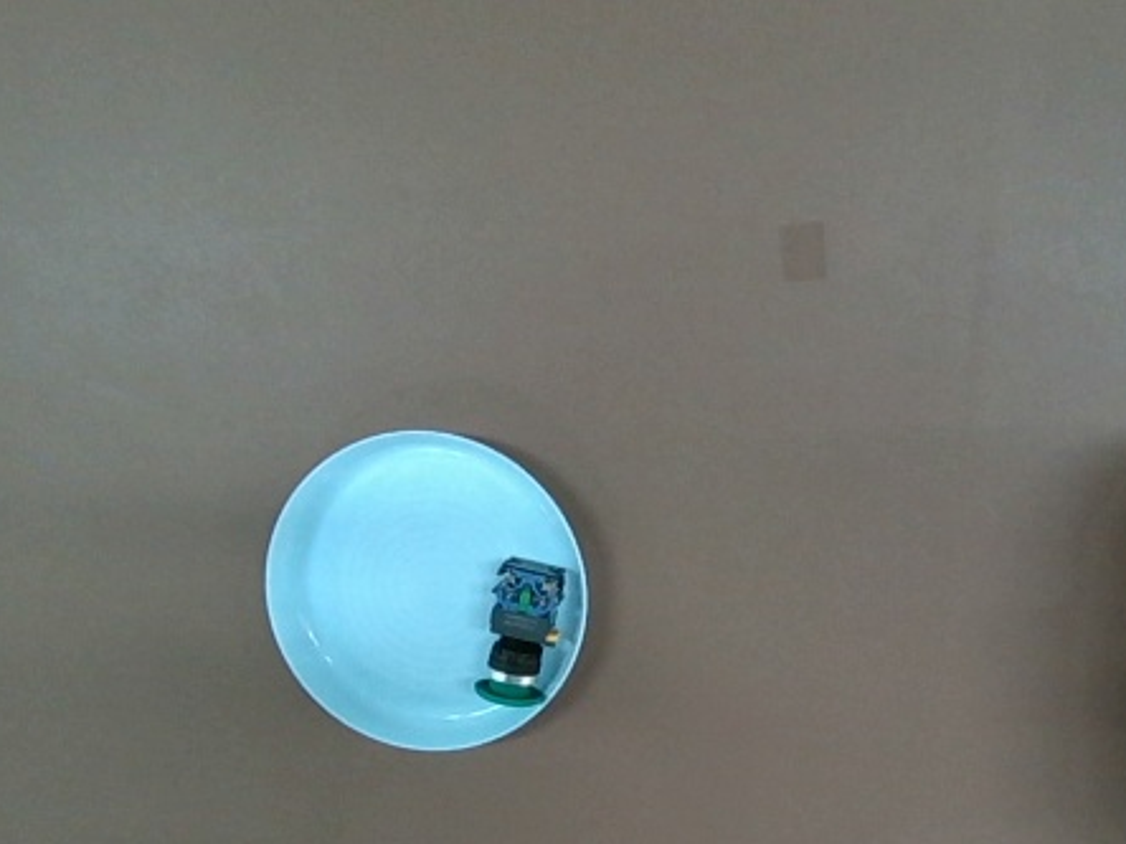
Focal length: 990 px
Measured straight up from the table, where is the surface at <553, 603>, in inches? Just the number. 0.9
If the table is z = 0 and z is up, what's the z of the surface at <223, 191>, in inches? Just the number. 0.0
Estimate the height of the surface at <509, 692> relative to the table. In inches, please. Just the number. 1.0
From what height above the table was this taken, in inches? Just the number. 21.5
